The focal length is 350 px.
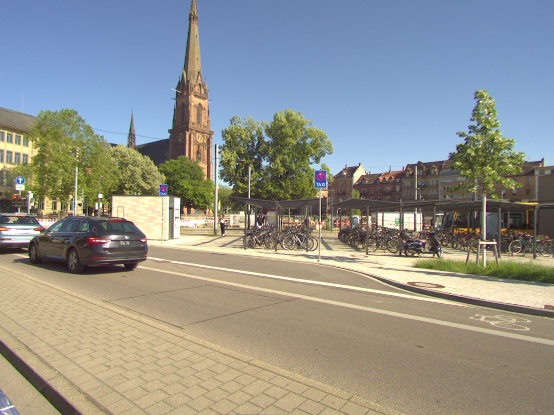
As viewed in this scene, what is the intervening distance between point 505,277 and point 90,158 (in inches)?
2560

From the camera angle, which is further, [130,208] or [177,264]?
[130,208]

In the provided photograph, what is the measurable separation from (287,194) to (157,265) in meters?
47.2

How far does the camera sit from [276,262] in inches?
481

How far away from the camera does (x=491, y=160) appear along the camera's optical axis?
11726 millimetres

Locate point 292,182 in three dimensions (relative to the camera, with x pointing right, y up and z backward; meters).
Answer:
(3.10, 4.92, -70.79)

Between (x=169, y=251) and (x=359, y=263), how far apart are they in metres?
8.30

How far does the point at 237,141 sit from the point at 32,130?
3803 cm

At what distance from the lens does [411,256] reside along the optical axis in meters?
15.8

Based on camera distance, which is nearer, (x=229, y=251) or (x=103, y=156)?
(x=229, y=251)

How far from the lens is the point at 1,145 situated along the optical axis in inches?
2641

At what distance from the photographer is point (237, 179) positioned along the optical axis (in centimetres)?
6091

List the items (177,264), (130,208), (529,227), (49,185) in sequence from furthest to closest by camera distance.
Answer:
1. (49,185)
2. (529,227)
3. (130,208)
4. (177,264)

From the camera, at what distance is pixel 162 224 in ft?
71.0

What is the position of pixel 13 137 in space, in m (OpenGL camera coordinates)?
(-55.83, 14.39, -69.39)

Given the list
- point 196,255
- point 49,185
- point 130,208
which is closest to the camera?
point 196,255

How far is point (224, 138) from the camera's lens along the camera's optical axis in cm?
6390

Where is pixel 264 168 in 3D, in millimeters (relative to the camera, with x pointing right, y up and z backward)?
(-2385, 6919, -63495)

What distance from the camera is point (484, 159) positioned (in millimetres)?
11344

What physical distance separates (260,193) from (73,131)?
3561cm

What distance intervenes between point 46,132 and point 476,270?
73.6 metres

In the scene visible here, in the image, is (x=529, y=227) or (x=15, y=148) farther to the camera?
(x=15, y=148)

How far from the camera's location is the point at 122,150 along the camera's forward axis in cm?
7103
